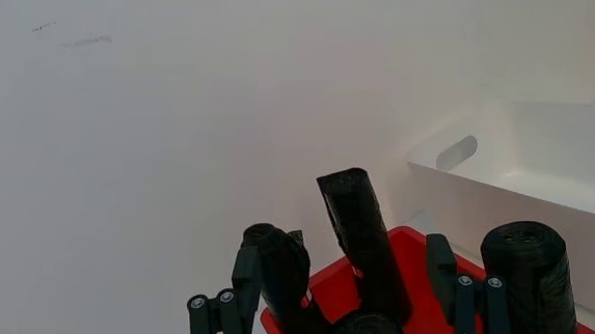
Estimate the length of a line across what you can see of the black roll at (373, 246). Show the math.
Physical size ≈ 4.4 cm
Endpoints: (345, 256), (389, 241)
Size in the image = √((389 - 345)² + (256 - 241)²) = 46 px
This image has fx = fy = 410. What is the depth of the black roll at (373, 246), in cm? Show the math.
Distance = focal length · physical size / size in the image = 410 · 4.4 / 46 = 39.2 cm
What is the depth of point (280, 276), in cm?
33.9
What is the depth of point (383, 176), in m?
0.553
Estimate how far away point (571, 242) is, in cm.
33.7
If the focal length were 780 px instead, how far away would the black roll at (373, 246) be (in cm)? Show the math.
Distance = focal length · physical size / size in the image = 780 · 4.4 / 46 = 74.6 cm
